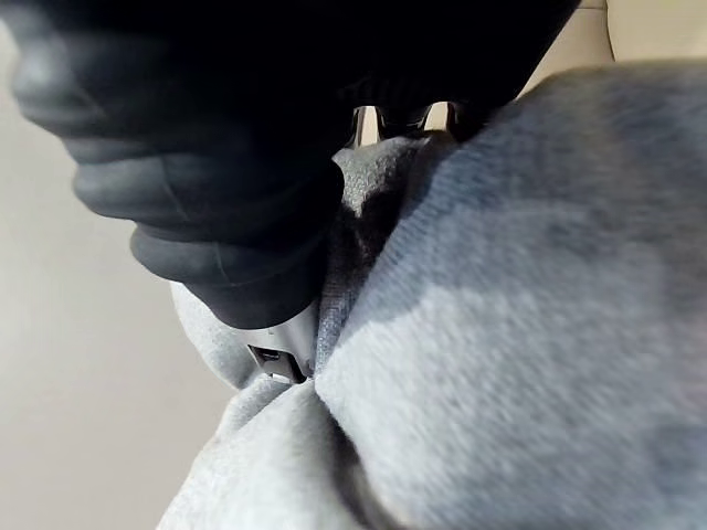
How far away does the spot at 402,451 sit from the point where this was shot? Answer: Around 0.062 m.
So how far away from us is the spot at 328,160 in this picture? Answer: Around 0.061 m.
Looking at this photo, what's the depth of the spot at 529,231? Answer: Around 0.060 m.
